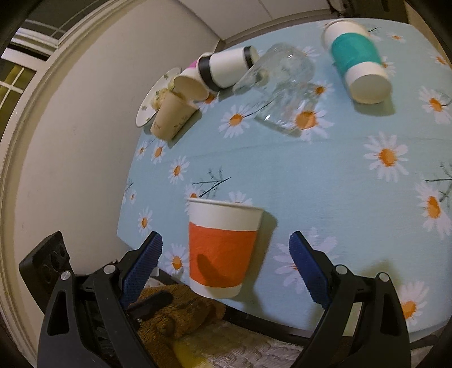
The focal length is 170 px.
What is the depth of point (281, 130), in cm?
19.4
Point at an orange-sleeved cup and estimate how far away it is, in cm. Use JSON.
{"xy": [222, 229], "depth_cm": 13.7}
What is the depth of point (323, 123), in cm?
16.2
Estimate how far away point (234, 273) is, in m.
0.14
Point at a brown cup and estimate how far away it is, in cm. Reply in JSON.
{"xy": [175, 111], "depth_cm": 27.8}
